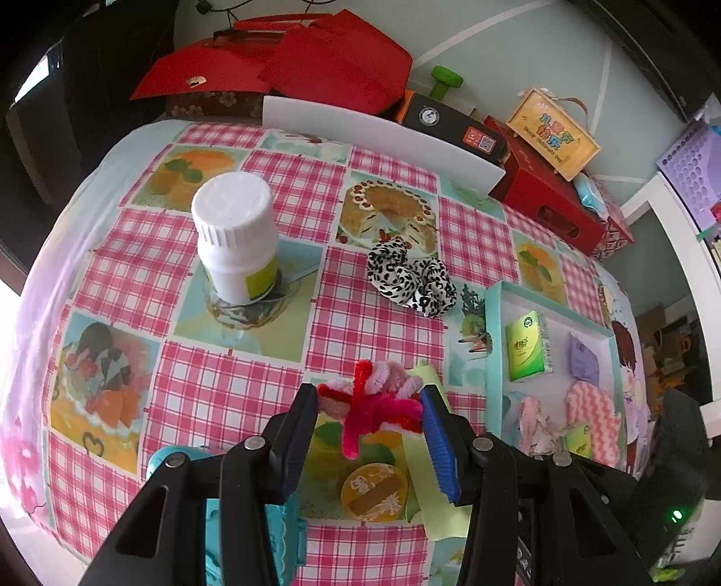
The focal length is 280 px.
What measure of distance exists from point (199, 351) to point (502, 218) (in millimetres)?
406

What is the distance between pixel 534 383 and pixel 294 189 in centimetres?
33.7

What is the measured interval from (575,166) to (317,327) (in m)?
0.620

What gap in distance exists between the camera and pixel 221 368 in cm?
18.9

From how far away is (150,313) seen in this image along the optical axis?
18.2cm

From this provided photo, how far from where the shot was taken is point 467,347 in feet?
0.836

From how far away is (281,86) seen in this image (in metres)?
0.287

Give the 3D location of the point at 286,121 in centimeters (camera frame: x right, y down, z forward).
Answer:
(-11.8, -29.3, 32.8)

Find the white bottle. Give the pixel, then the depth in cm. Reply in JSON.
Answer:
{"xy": [237, 235], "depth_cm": 13.3}

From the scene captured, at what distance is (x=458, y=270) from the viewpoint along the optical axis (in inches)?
11.35

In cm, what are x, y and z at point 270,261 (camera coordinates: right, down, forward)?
(-6.4, -3.8, 17.5)

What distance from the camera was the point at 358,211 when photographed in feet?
0.921

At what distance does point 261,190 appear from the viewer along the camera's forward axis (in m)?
0.141

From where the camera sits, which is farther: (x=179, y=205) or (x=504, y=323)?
(x=504, y=323)

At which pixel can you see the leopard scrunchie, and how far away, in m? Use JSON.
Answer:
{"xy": [410, 280], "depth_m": 0.220}

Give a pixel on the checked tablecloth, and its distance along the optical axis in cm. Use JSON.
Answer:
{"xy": [216, 397], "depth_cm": 18.0}

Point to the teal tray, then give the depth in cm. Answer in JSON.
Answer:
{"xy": [494, 334], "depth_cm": 24.6}

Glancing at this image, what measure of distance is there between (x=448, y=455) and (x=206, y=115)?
2.176 ft

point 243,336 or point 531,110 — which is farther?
point 531,110

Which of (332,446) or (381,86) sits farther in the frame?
(381,86)

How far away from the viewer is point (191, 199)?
228mm
